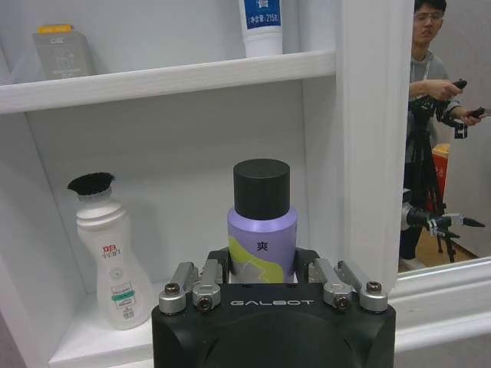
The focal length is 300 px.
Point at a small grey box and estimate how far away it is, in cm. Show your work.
Location: (60, 50)
Edges: (39, 56), (87, 45)
Size in the image = √((87 − 39)² + (56 − 45)²) = 49 px
Real size ≈ 3.7 cm
Distance = focal length × real size ÷ size in the image = 300 × 3.7 ÷ 49 = 22.7 cm
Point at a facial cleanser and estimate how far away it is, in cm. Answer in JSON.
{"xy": [262, 27], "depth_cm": 24.4}
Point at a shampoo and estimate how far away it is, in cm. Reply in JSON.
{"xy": [262, 230], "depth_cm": 18.4}
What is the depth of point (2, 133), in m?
0.24
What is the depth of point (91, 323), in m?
0.30
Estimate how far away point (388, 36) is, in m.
0.20
